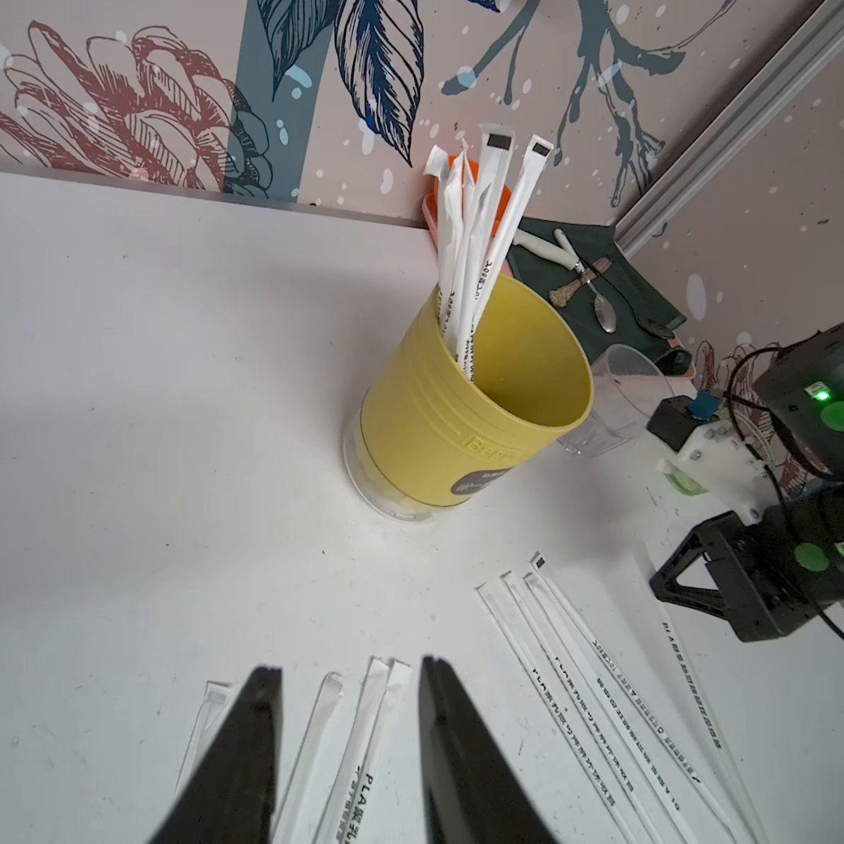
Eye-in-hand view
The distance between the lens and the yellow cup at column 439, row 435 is 28.3 cm.
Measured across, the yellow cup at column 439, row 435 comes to 10.0 cm.
